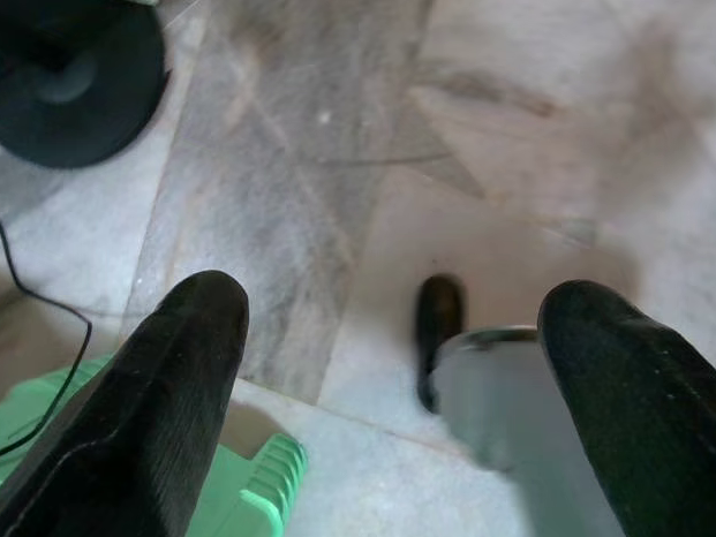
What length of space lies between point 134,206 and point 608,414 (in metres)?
0.732

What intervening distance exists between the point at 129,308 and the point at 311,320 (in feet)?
0.913

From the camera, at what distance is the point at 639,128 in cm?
65.7

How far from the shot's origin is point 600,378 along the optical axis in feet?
0.263

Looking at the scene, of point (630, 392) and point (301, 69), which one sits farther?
point (301, 69)

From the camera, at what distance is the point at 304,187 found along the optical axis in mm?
676

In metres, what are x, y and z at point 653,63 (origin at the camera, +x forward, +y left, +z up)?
(0.654, -0.419, 0.291)

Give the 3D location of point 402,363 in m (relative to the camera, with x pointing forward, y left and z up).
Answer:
(0.674, -0.065, -0.137)

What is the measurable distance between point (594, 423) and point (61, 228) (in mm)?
800

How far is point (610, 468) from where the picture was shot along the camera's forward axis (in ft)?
0.250

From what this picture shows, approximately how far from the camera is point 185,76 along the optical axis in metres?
0.686

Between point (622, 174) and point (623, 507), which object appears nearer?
point (623, 507)

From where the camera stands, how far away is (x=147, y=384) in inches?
2.46

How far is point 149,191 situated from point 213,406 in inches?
27.13

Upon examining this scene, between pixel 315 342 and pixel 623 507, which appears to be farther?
pixel 315 342

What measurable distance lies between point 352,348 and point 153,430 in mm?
625

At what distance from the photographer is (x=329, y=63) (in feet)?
2.206

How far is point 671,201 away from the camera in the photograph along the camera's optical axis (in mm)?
658

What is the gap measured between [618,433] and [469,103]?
2.150 ft

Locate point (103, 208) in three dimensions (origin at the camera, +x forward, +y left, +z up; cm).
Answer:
(70.0, 38.1, 9.1)

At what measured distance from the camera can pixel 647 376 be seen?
68 mm
